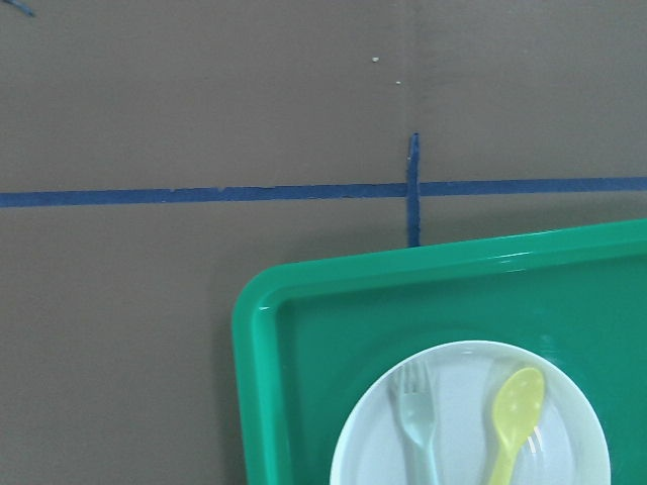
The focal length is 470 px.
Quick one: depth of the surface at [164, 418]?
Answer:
319 mm.
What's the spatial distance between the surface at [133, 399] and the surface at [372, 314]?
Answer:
172 mm.
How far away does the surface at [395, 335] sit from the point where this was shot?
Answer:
326 mm.
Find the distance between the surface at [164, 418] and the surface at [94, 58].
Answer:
252 mm.
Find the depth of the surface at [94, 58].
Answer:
323 mm.
